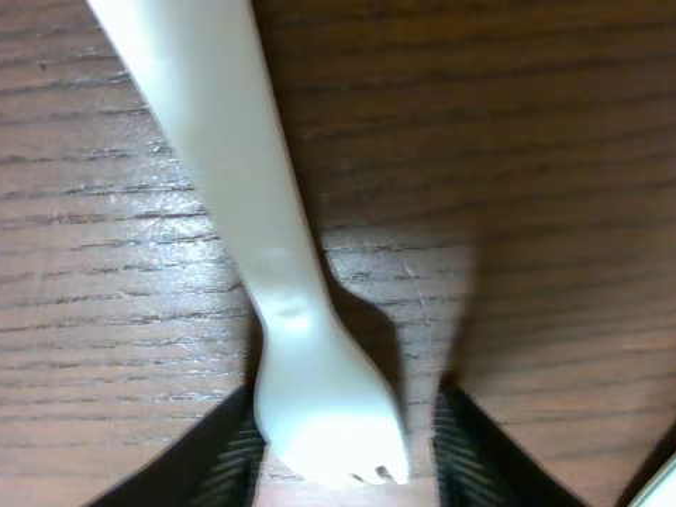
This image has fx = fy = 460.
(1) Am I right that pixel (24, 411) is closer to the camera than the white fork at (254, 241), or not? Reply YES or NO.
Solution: NO
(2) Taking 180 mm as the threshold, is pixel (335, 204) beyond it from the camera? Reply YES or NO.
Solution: NO
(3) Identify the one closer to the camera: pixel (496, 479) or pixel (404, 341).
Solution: For pixel (496, 479) versus pixel (404, 341), closer to the camera is pixel (496, 479).
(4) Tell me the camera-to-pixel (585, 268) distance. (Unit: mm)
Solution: The camera sees pixel (585, 268) at a depth of 76 mm.
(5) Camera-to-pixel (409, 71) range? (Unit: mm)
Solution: The camera sees pixel (409, 71) at a depth of 60 mm.
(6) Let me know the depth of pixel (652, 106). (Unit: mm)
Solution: Looking through the camera, pixel (652, 106) is about 61 mm away.
